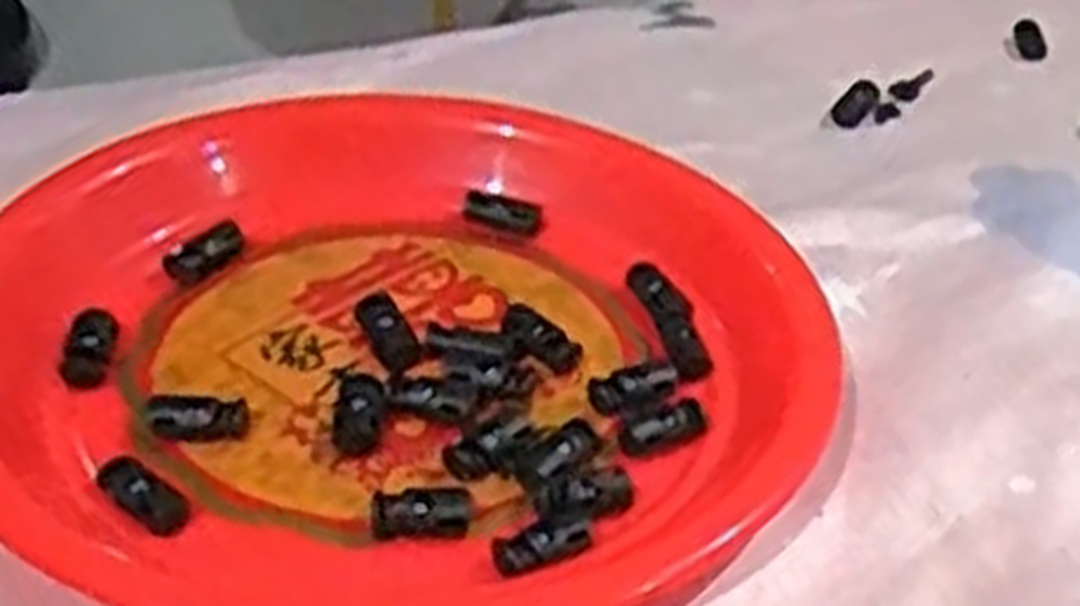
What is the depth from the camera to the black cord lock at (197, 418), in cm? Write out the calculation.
Edges: (144, 418), (250, 418)
Physical size parallel to the image plane ≈ 3.1 cm
Size in pixels = 250 - 144 = 106 px
Focal length ≈ 1590 px
Distance = focal length · physical size / size in pixels = 1590 · 3.1 / 106 = 46.5 cm
